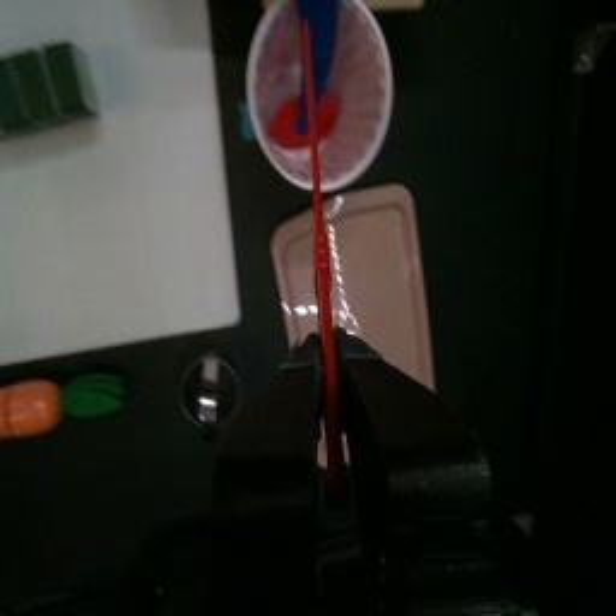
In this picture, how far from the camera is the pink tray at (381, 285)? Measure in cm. roughly 39.6 cm
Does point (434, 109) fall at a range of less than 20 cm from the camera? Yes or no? no
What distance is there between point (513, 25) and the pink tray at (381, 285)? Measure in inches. roughly 9.4 in
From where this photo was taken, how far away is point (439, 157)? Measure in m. roughly 0.388 m
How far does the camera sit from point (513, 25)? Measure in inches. roughly 14.9 in
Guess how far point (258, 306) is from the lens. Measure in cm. roughly 38.2 cm
